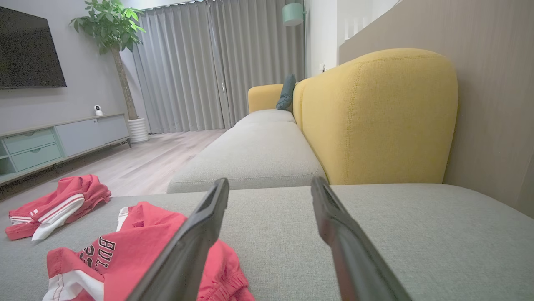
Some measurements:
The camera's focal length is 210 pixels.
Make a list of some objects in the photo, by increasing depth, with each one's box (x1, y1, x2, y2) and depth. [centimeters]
1. red jersey: [43, 202, 254, 301], 25.2 cm
2. yellow gray sofa: [167, 49, 458, 193], 52.2 cm
3. dark teal pillow: [276, 74, 296, 110], 240.7 cm
4. potted tree: [70, 0, 148, 143], 262.6 cm
5. green lamp: [282, 3, 307, 78], 283.3 cm
6. gray curtain: [134, 0, 304, 133], 361.0 cm

